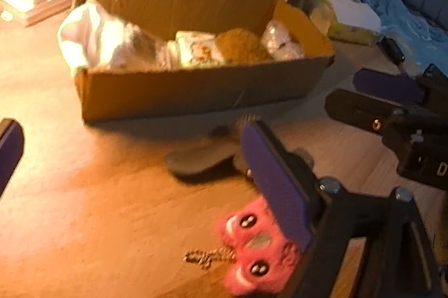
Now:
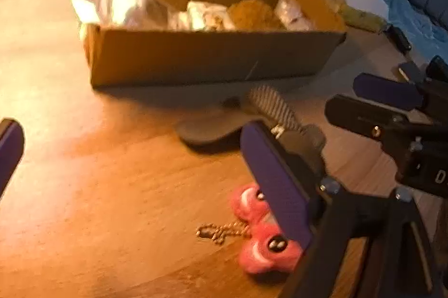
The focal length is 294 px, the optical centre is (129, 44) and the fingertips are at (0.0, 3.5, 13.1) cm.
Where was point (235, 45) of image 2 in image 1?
[221, 78]
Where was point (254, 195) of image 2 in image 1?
[238, 223]
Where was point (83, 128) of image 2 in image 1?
[75, 163]
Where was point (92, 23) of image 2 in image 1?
[79, 66]
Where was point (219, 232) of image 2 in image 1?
[205, 257]
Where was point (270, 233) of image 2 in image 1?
[253, 258]
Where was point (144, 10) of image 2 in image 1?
[132, 46]
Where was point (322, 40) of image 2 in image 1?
[309, 66]
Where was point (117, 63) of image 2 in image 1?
[106, 99]
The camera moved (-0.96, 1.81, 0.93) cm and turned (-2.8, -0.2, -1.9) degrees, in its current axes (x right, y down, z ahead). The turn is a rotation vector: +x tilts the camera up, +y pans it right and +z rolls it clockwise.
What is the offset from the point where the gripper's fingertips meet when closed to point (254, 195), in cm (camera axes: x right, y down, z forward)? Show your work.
Same point in image 1: (238, 223)
Lens distortion: significant, but it mostly cancels in the depth
With the camera's turn undone = (238, 223) rotated by (2.8, 0.2, 1.9) degrees = (230, 207)
Shift in x = 230 - 254 = -24 px
Pixels from centre = 230 - 129 = 101 px
Depth = (focal length * move right - pixels from centre * move ahead) / shift = (294 * (-0.96) - 101 * 0.93) / (-24) = (-282.24 - 93.93) / (-24) = -376.17 / (-24) = 15.7 cm
Right of the camera ≈ 7.9 cm
Down from the camera ≈ 9.6 cm
Offset = (right, down, depth) - fingertips = (7.9, 9.6, 15.7) - (0.0, 3.5, 13.1) = (7.9, 6.1, 2.6) cm
Between the fingers? no
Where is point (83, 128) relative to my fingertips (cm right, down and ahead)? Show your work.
Same point in image 1: (75, 163)
Lens distortion: too large to triangulate
Depth ≈ 20.7 cm
Right of the camera ≈ -3.4 cm
Down from the camera ≈ 6.2 cm
Offset = (right, down, depth) - fingertips = (-3.4, 6.2, 20.7) - (0.0, 3.5, 13.1) = (-3.4, 2.7, 7.6) cm
Between the fingers? no
